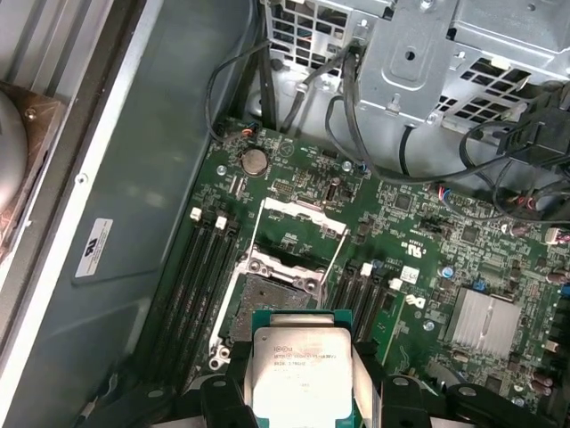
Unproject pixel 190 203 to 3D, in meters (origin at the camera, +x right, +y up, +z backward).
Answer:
(-0.075, 0.011, -0.285)

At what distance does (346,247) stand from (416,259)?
5.6cm

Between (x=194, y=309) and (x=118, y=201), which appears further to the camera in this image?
(x=194, y=309)

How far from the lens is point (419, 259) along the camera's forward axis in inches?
10.98

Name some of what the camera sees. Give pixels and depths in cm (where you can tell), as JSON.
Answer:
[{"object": "thin wire locking levers", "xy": [338, 247]}, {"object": "cpu cover", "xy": [299, 206], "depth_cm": 28.3}]

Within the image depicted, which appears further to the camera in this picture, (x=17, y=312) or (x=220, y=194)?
(x=220, y=194)

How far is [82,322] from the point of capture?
190mm

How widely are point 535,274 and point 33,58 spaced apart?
18.63 inches

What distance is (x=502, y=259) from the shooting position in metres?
0.278

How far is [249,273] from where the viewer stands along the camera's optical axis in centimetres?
27.7

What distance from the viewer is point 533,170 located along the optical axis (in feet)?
0.957

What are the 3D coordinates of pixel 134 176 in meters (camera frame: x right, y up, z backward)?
(-0.079, 0.022, -0.187)

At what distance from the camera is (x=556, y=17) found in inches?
8.13

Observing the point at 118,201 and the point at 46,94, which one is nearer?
the point at 118,201

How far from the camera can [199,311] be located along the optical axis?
0.912 feet

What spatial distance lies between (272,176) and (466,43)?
0.157m

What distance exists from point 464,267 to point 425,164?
0.090 meters

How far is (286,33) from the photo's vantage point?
0.260 meters
